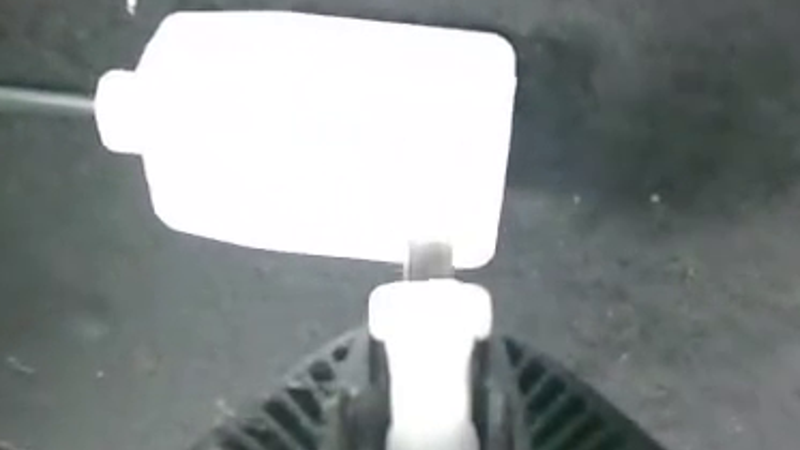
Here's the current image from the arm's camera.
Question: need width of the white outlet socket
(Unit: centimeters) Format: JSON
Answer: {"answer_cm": 3.4}

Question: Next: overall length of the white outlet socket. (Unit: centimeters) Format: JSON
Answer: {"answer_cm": 5.9}

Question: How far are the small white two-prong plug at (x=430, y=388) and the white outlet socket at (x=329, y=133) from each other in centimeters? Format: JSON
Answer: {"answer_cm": 3.6}

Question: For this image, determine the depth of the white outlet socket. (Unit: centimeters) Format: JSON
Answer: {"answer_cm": 12.9}

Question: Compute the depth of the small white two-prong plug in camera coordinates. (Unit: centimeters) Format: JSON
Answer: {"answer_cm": 12.5}

